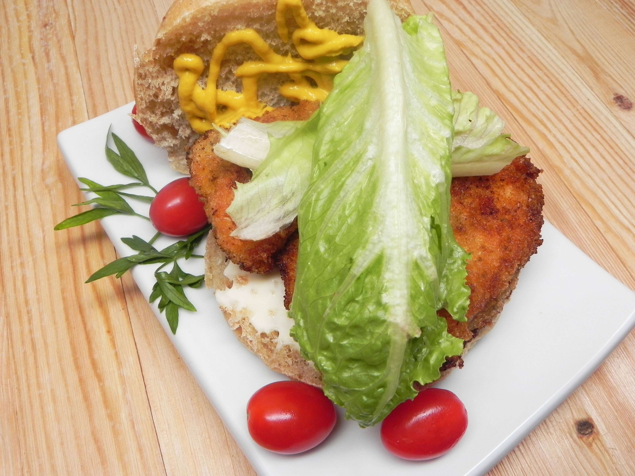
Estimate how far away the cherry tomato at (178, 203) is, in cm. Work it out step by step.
Endpoints: (166, 184), (194, 232)
True size ≈ 2.6 cm
Size in pixels = sqrt((194 - 166)^2 + (232 - 184)^2) = 56 px
Focal length ≈ 530 px
Depth = focal length * true size / size in pixels = 530 * 2.6 / 56 = 24.6 cm
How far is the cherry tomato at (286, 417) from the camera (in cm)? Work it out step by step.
Endpoints: (247, 417), (336, 417)
True size ≈ 3.3 cm
Size in pixels = 336 - 247 = 89 px
Depth = focal length * true size / size in pixels = 530 * 3.3 / 89 = 19.7 cm
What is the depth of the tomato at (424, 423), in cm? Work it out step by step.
Endpoints: (381, 423), (467, 423)
True size ≈ 3.2 cm
Size in pixels = 467 - 381 = 86 px
Depth = focal length * true size / size in pixels = 530 * 3.2 / 86 = 19.7 cm
